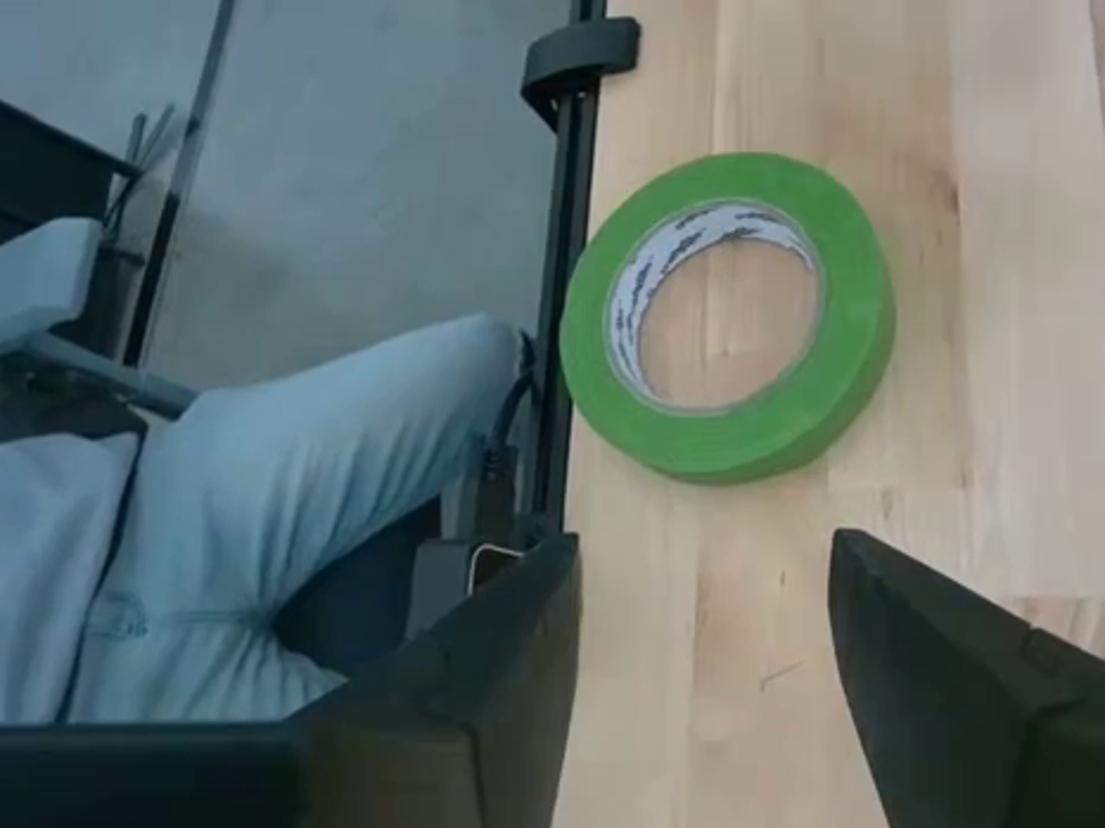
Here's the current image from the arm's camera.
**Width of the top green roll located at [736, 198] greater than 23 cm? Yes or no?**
No

